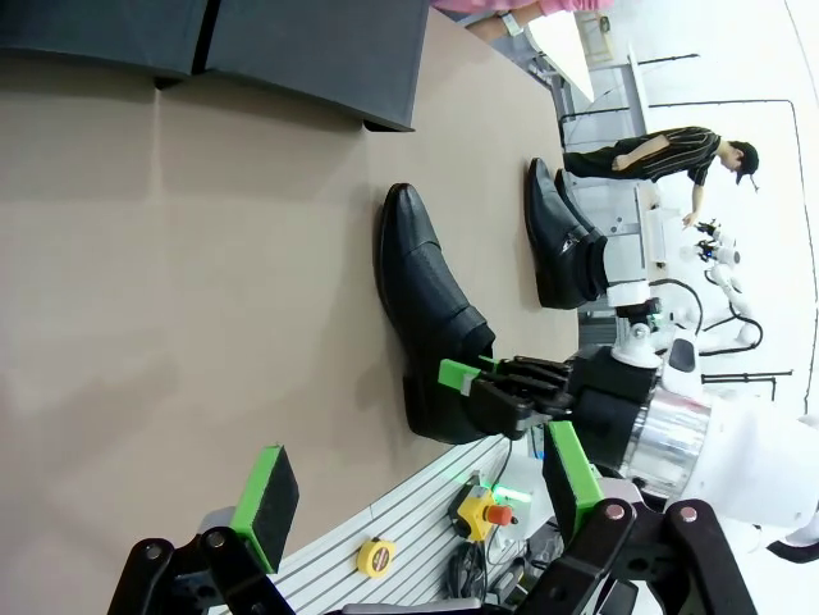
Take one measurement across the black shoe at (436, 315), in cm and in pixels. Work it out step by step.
Physical size ≈ 26.0 cm
Opposite edges: (406, 185), (465, 441)
Size in pixels = √((465 - 406)² + (441 - 185)²) = 263 px
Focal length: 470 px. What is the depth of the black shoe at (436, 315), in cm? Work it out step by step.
Depth = focal length · physical size / size in pixels = 470 · 26.0 / 263 = 46.5 cm
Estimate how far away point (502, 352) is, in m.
0.68
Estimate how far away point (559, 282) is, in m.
0.78
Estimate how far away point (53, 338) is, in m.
0.21
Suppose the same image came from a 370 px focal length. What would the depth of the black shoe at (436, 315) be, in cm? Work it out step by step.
Depth = focal length · physical size / size in pixels = 370 · 26.0 / 263 = 36.6 cm
